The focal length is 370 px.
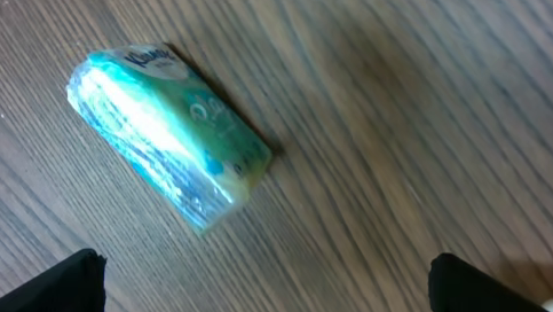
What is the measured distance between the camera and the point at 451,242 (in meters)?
0.173

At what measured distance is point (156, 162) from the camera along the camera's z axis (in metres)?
0.137

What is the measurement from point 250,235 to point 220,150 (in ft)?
0.220

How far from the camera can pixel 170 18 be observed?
170mm

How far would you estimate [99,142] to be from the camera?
0.194 meters

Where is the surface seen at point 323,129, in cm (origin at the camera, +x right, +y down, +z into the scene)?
(2.2, -1.2, 17.0)

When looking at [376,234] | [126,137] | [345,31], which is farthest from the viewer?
[376,234]

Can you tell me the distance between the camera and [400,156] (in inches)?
6.56

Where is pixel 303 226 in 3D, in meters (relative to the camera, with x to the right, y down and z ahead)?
(0.014, 0.034, 0.184)

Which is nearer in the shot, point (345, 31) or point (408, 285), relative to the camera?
point (345, 31)

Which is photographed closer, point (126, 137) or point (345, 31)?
point (126, 137)

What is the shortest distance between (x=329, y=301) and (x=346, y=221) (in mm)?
44

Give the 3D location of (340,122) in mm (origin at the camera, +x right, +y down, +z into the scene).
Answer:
(29, -15, 168)

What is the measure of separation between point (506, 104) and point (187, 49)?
5.60 inches

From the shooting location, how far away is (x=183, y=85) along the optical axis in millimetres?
153

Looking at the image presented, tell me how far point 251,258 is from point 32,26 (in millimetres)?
163

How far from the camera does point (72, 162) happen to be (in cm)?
20.0

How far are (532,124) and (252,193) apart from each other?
12.7 centimetres

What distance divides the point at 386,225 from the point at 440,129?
51 mm

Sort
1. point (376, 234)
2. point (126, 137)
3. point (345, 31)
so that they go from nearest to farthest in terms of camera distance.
point (126, 137)
point (345, 31)
point (376, 234)

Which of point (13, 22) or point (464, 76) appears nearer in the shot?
point (464, 76)

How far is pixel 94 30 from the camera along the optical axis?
178 mm

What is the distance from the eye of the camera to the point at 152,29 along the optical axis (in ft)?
0.567
